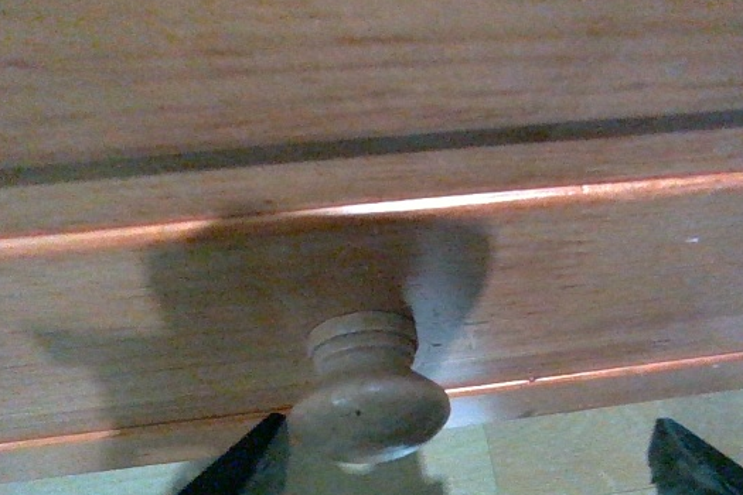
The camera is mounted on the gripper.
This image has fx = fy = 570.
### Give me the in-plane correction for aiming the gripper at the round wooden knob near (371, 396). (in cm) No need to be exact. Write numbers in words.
Left: two centimetres / up: two centimetres

